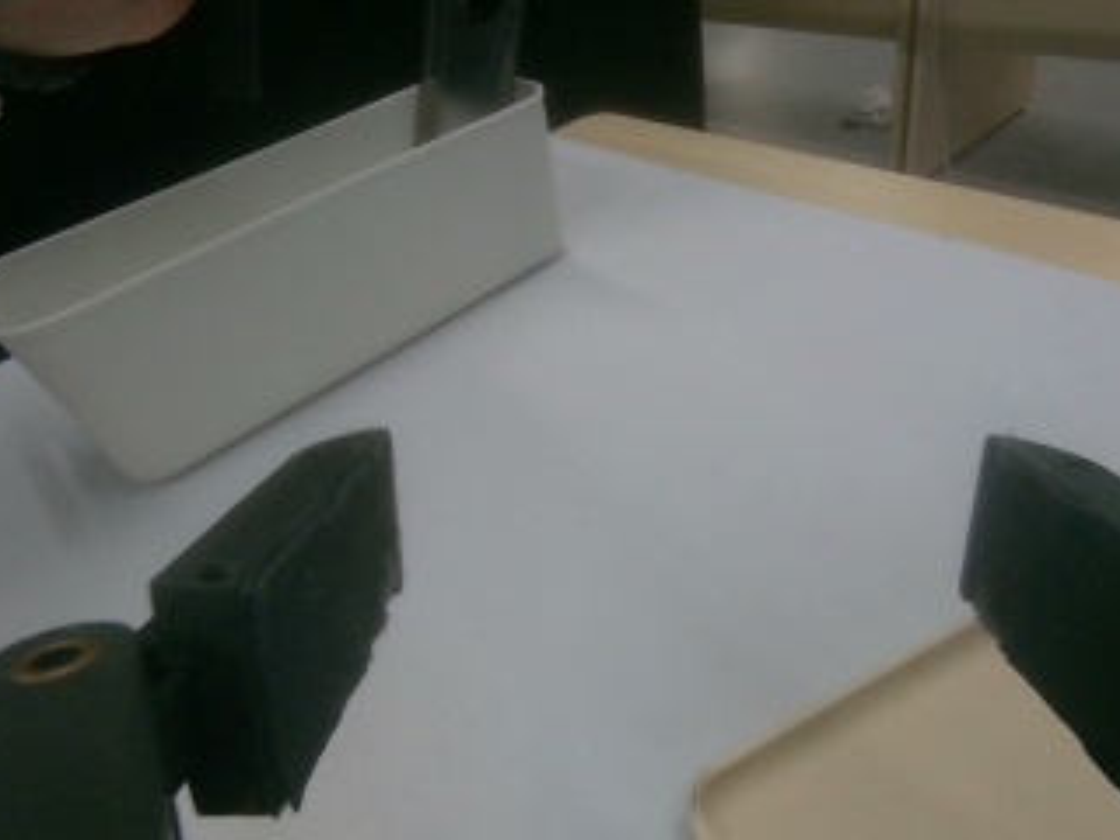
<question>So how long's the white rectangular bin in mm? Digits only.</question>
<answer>258</answer>
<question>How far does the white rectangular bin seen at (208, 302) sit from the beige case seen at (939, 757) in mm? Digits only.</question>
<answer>324</answer>
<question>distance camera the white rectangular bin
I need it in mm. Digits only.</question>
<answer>328</answer>
